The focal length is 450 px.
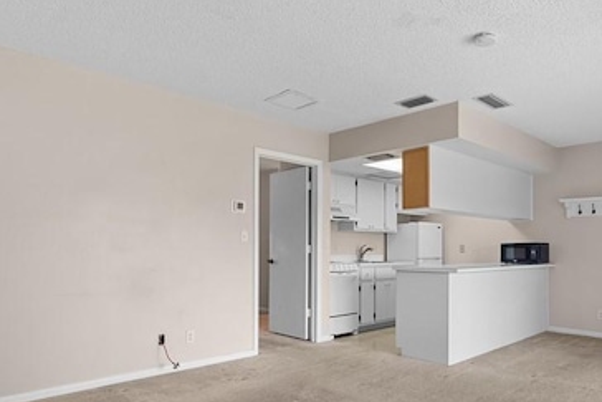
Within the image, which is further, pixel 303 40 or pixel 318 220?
pixel 318 220

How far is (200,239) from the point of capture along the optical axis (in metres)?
4.57

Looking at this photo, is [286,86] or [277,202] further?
[277,202]

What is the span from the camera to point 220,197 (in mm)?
4737

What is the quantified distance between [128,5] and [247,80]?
4.05ft

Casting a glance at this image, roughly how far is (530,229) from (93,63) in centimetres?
555

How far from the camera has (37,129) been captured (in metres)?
3.80

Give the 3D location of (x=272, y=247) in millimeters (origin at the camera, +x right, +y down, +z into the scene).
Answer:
(-351, 647, 6218)

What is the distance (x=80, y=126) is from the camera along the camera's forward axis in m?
3.99

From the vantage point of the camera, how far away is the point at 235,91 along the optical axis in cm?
438

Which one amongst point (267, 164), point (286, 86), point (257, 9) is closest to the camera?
point (257, 9)

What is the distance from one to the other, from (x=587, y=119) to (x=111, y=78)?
468cm

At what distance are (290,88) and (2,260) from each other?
2.56 meters

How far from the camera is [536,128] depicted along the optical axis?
4.99m

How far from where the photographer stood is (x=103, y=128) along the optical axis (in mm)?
4099

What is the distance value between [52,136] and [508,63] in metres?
3.54

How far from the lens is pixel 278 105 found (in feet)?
15.3

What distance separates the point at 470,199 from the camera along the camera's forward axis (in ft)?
16.7

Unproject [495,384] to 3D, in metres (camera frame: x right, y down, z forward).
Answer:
(1.65, 1.56, 3.50)

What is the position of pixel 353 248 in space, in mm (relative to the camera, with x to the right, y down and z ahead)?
(837, 753, 6884)

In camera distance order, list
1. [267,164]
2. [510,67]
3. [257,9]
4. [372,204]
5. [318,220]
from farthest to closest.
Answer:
[267,164] → [372,204] → [318,220] → [510,67] → [257,9]

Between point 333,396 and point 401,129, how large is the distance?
111 inches

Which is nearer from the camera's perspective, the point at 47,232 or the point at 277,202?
the point at 47,232
